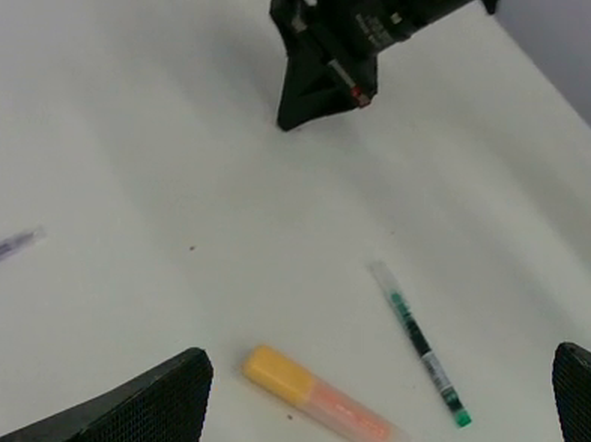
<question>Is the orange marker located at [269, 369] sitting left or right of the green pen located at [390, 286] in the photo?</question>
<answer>Left</answer>
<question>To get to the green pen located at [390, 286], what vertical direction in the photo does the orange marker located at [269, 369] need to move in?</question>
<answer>Up</answer>
